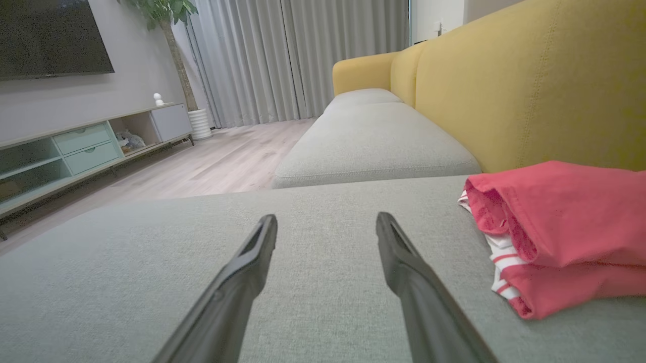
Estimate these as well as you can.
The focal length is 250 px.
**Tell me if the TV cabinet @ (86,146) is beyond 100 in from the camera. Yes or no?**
No.

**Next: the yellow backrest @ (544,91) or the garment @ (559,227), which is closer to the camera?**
The garment.

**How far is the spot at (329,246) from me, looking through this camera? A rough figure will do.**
28 cm.

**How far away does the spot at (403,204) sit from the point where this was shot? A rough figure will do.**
35 cm.

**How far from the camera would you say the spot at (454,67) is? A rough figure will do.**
82 cm.

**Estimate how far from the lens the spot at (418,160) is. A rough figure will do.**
61 cm.

